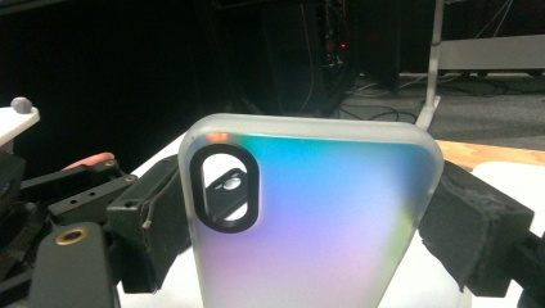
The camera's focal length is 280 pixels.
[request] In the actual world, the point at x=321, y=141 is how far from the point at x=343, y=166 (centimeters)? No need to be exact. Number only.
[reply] 1
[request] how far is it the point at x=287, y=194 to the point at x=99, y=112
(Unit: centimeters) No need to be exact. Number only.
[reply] 125
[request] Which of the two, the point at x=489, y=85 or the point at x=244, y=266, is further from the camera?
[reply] point at x=489, y=85
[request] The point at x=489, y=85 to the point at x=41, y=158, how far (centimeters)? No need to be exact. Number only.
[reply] 233
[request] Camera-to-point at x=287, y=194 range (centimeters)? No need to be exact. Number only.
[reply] 7
